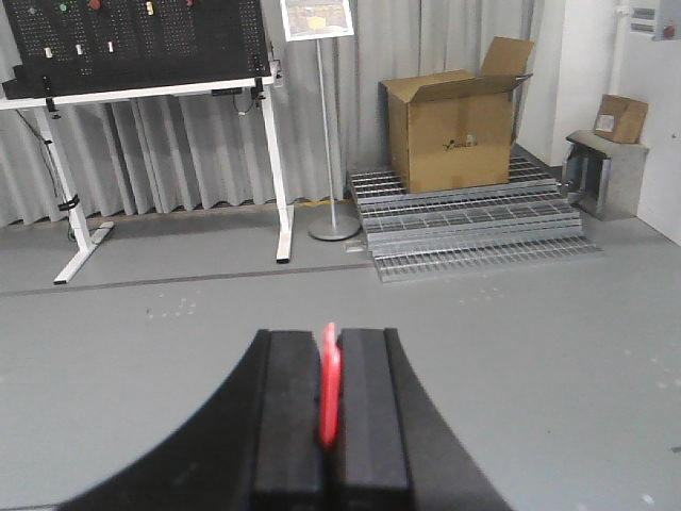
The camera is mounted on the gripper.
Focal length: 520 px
Give the depth of point (383, 21) relative to the camera. Use m. 2.79m.
Give me the depth of point (235, 446). Use m. 0.08m.
Tell me the distance between the camera and point (254, 225). Use m. 2.87m.
Depth-wise, point (572, 339) or point (513, 39): which comes first? Point (572, 339).
1m: is point (618, 216) farther than that from the camera? Reply YES or NO. YES.
Say whether point (674, 194) is located less than 4m from the camera that shot this. Reply YES or NO. YES.
how far between point (572, 339) and point (674, 194)
Use m. 1.00m.
So how far is point (383, 21) from point (254, 225) in m? 1.28m.
